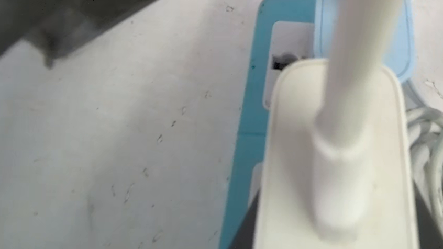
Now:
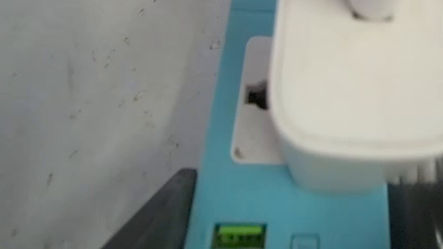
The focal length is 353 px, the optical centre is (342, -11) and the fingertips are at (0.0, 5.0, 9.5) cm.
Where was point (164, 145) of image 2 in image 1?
out of view
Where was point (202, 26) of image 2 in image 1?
[219, 154]
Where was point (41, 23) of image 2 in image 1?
[62, 153]
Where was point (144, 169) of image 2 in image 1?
out of view
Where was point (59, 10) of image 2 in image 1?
[80, 137]
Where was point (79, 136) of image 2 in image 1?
out of view
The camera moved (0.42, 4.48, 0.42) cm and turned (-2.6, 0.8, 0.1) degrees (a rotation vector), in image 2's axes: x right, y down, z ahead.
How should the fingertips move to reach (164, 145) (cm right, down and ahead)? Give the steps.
Same point in image 1: out of view, so can't triangulate
Depth by eye ≈ 12.4 cm
Right of the camera ≈ -6.2 cm
Down from the camera ≈ 5.1 cm
Offset = (right, down, depth) − fingertips = (-6.2, 5.1, 12.4) − (0.0, 5.0, 9.5) = (-6.2, 0.1, 2.9) cm
Is that point where the fingertips would close? no
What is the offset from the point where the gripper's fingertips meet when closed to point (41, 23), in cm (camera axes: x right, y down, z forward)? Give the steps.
Same point in image 1: (62, 153)
Lens distortion: small
Corrected for the turn = (62, 153) rotated by (2.6, -0.8, -0.1) degrees = (60, 136)
Parallax in y = 136 − 23 = 113 px
Pixels from centre = 136 − (-11) = 147 px
Depth = (focal length × move down − pixels from centre × move ahead) ÷ parallax = (353 × 4.48 − 147 × 0.42) ÷ 113 = (1581.44 − 61.74) ÷ 113 = 1519.7 ÷ 113 = 13.4 cm
Right of the camera = (x − centre x) × depth ÷ focal length = (41 − 342) × 13.4 ÷ 353 = -11.4 cm
Down from the camera = (y − centre y) × depth ÷ focal length = (23 − (-11)) × 13.4 ÷ 353 = 1.3 cm
Offset = (right, down, depth) − fingertips = (-11.4, 1.3, 13.4) − (0.0, 5.0, 9.5) = (-11.4, -3.7, 3.9) cm
Is that point where the fingertips would close? no
